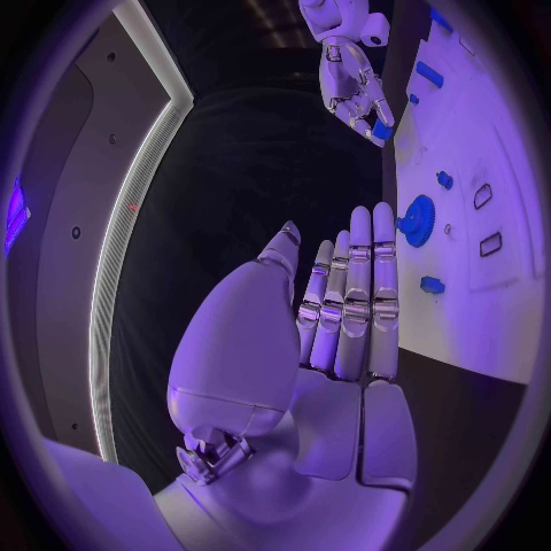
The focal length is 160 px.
### Which is closest to the camera between point x=411, y=356 and point x=198, y=218?
a: point x=198, y=218
b: point x=411, y=356
b

### How far is point x=312, y=219 from me, looking through this camera?
a: 58.6 cm
b: 113.6 cm
c: 30.3 cm
a

### Find the depth of point x=282, y=147.
a: 112.2 cm
b: 39.4 cm
c: 66.5 cm
c

### How far does the camera sit from point x=338, y=140?
a: 29.9 cm
b: 14.5 cm
c: 61.7 cm
c

### Estimate depth: point x=276, y=134.
a: 33.9 cm
b: 16.7 cm
c: 68.6 cm
d: 139.0 cm
c

### Quick one: depth of point x=146, y=366?
a: 31.6 cm
b: 88.1 cm
c: 44.5 cm
d: 62.6 cm
d

